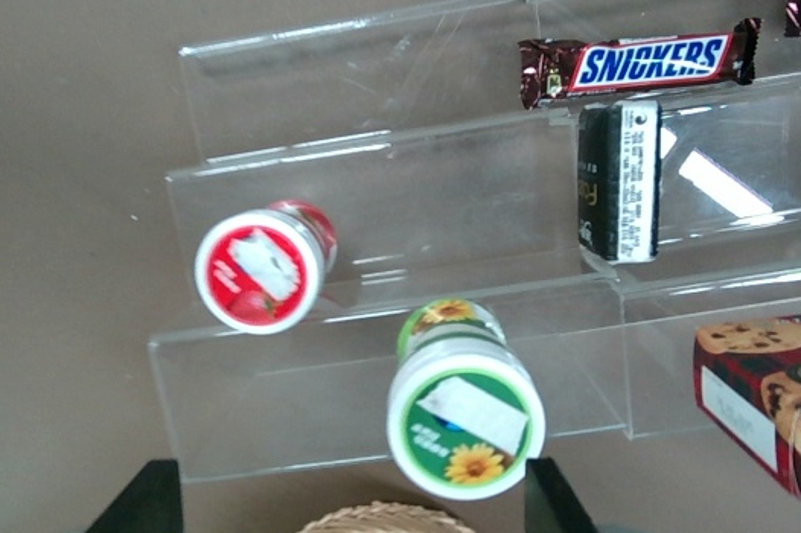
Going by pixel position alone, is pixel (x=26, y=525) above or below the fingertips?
below

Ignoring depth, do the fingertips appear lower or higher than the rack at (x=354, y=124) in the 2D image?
lower

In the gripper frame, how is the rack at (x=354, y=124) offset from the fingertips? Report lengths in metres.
0.018 to the left, 0.116 up and 0.273 forward

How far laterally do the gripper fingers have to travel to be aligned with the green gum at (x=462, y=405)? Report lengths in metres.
0.033 to the right

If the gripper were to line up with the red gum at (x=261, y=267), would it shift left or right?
left

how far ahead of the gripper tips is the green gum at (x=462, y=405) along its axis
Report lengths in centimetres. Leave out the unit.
4.7

